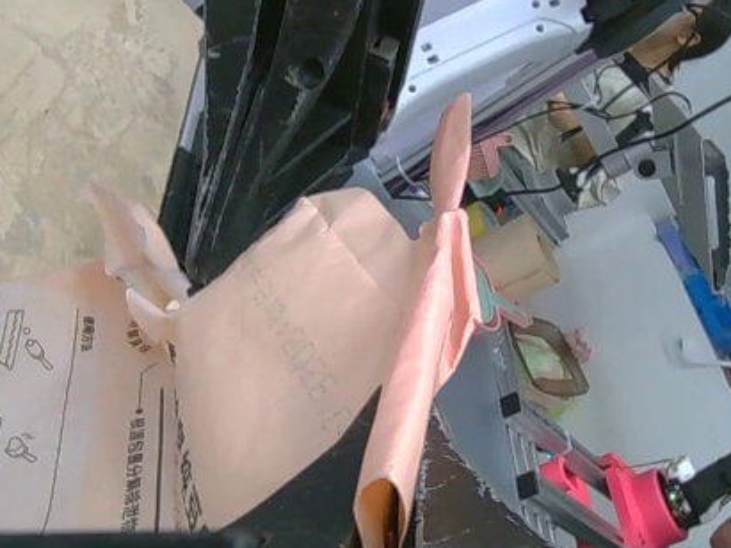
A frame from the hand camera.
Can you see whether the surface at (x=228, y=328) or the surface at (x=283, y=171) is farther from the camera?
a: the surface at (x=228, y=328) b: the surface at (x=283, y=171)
b

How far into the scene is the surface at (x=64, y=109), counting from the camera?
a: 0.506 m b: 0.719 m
a

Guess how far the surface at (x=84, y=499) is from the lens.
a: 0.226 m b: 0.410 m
a

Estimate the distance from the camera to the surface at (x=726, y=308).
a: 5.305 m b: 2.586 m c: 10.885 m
b

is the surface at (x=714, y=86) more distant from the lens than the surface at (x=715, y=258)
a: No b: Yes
b

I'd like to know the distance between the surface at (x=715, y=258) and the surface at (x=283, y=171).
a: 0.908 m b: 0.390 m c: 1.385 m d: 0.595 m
d

